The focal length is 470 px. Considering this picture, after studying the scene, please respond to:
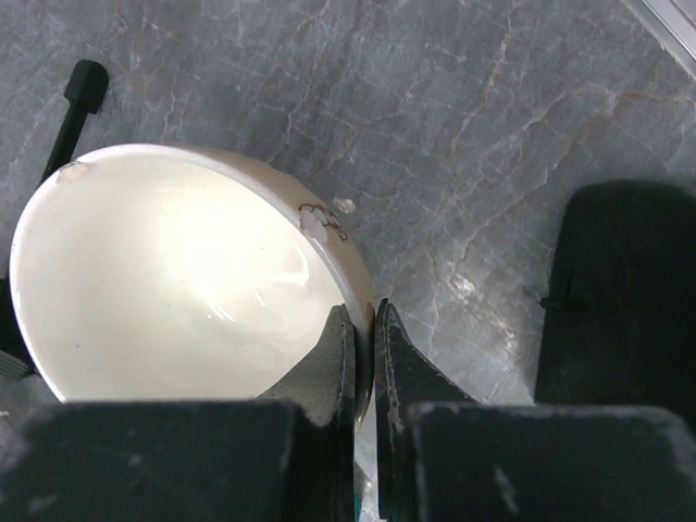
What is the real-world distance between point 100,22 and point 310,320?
0.577ft

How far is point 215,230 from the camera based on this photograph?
0.175 meters

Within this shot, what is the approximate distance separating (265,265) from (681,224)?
13.7 centimetres

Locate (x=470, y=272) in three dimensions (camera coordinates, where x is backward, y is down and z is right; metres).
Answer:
(-0.212, 0.005, 0.056)

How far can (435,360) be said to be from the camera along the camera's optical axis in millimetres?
216

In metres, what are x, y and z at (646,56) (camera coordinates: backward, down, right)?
(-0.198, -0.090, 0.131)

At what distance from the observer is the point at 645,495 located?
2.9 cm

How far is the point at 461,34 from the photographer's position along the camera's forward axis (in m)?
0.206

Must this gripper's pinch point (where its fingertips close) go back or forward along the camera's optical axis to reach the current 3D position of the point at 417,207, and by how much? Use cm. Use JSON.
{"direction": "forward", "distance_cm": 6.4}

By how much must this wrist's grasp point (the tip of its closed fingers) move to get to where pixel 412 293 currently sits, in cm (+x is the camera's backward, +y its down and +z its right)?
(-6.7, -0.2, 2.4)

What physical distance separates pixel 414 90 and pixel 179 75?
0.359 ft

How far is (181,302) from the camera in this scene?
0.184 meters

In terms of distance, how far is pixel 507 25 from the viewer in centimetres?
20.4

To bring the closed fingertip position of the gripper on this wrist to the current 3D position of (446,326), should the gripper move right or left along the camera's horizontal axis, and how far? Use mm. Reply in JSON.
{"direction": "right", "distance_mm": 39}

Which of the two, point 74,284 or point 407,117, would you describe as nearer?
point 74,284

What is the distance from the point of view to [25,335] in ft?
0.504

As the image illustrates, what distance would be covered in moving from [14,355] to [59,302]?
0.060m

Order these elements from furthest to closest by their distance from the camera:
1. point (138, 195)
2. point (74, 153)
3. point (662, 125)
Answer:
point (74, 153)
point (662, 125)
point (138, 195)

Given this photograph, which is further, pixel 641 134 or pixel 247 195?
pixel 641 134

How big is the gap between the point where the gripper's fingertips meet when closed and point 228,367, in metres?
0.066

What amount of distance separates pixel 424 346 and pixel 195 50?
0.174 m

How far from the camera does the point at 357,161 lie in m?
0.215

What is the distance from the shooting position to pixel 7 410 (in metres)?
0.244

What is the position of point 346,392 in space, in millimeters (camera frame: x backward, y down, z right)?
(-82, 23, 0)

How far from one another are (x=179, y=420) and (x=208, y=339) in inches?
6.20

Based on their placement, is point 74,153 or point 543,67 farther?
point 74,153

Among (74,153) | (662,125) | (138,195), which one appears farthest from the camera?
(74,153)
